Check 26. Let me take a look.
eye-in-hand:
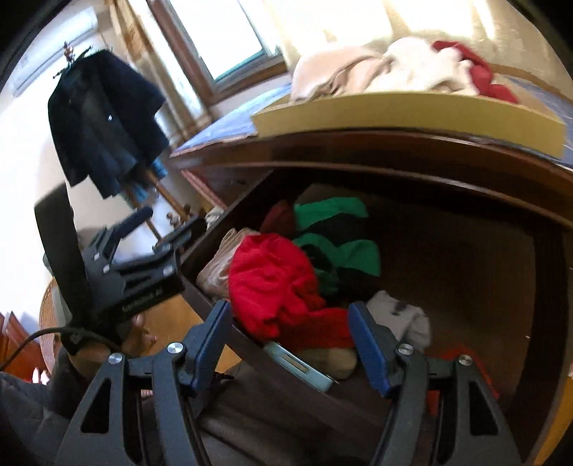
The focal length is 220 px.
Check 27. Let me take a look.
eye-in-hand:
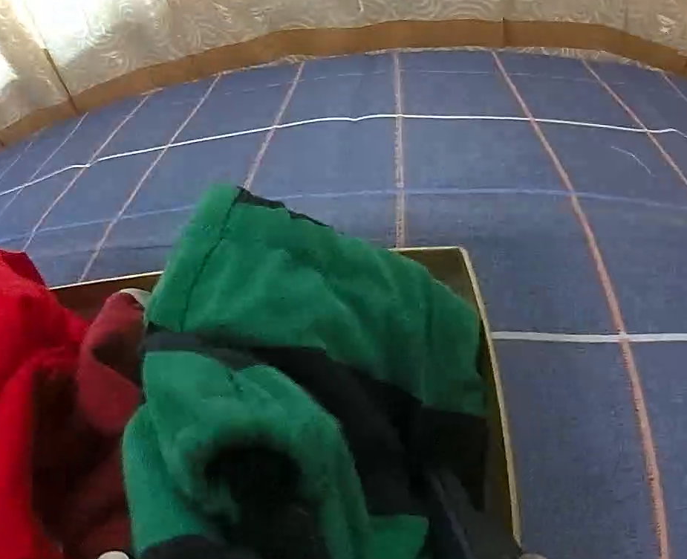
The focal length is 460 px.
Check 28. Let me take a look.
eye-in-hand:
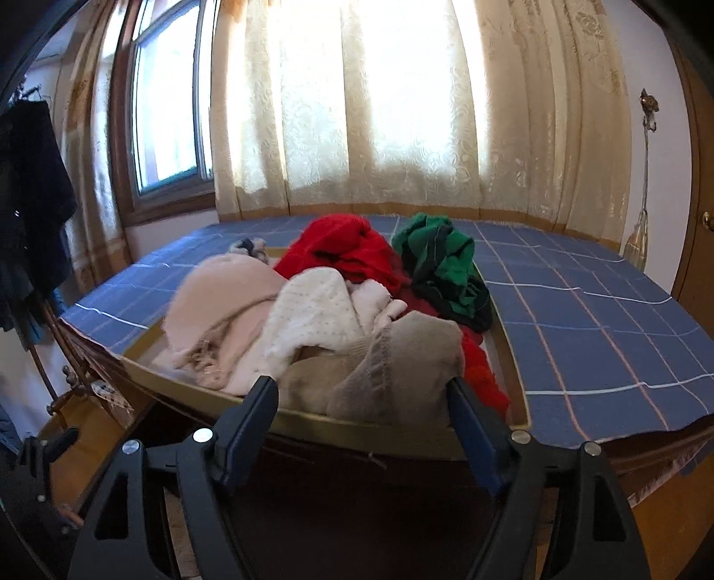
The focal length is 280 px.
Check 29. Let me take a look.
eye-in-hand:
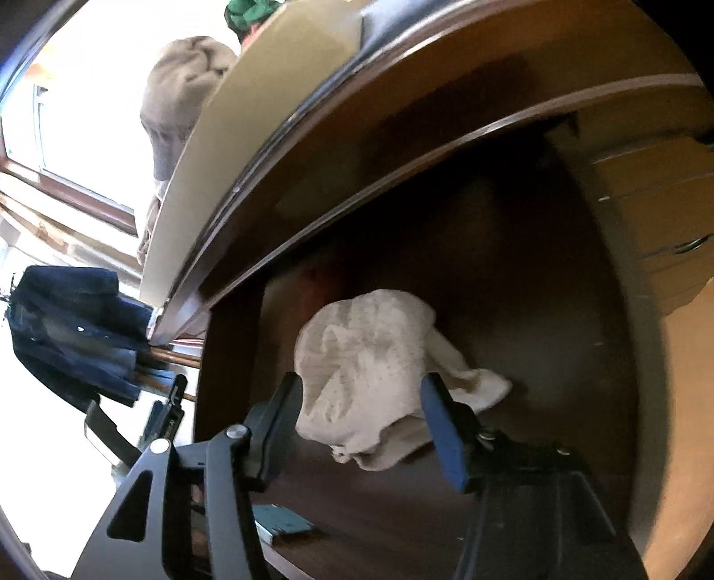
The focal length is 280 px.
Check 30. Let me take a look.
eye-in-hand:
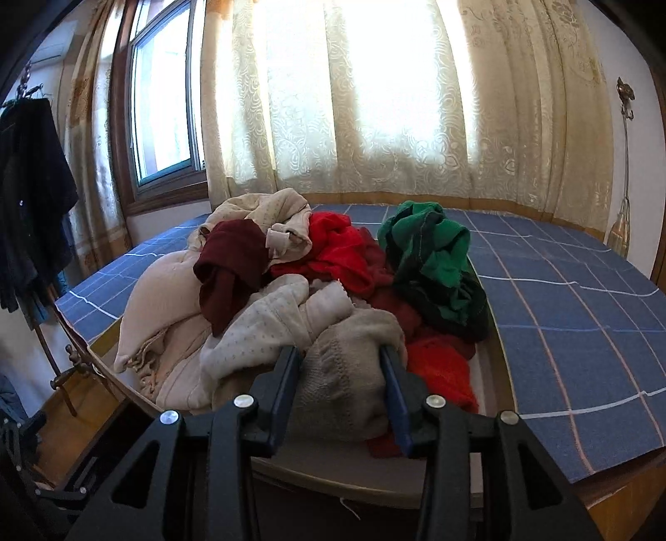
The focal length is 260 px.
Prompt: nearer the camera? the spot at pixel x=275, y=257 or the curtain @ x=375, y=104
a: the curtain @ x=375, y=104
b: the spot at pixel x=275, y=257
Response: b

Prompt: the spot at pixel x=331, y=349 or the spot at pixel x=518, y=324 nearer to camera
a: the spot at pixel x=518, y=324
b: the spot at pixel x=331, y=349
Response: b

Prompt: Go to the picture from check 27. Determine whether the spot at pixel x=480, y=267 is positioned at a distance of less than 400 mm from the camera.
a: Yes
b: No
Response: a

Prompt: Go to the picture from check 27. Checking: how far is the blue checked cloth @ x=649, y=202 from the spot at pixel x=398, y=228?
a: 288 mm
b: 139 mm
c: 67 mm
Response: b

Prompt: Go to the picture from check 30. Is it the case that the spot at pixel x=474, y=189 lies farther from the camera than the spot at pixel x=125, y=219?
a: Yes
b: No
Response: b

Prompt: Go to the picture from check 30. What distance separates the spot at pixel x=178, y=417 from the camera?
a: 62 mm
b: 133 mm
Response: a

